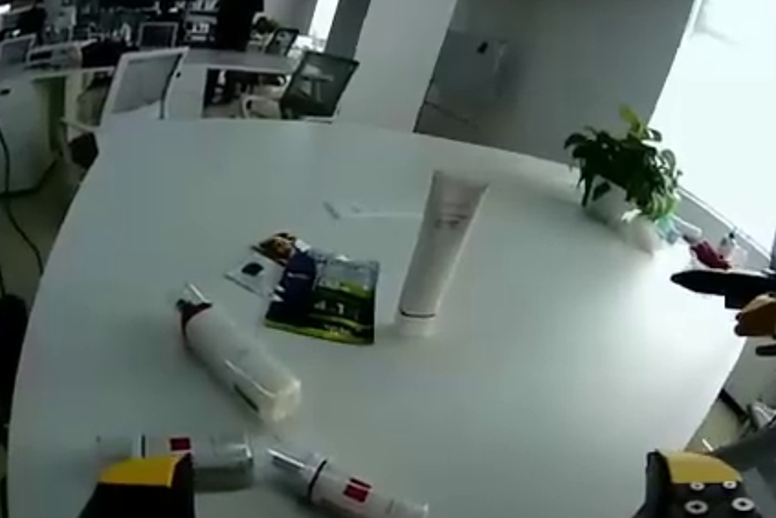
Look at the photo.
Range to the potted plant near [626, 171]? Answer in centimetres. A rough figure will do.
99 cm
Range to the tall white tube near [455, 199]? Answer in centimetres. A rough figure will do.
34 cm
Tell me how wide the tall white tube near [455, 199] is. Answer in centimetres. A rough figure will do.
4 cm
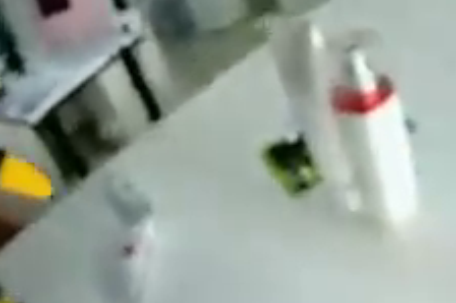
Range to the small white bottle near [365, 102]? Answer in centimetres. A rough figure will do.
30 cm
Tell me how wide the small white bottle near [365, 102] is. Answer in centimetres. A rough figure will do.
5 cm
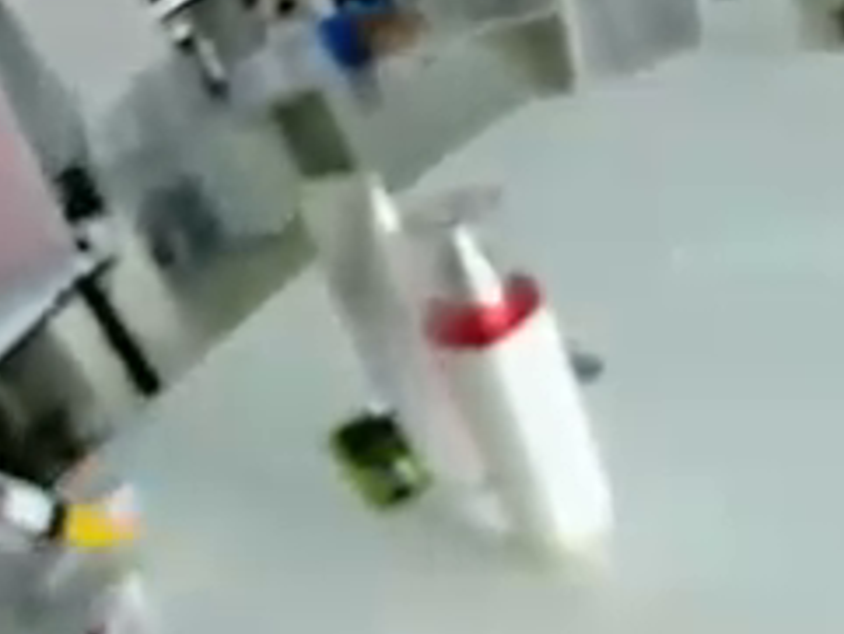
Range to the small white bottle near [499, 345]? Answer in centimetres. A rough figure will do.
27 cm
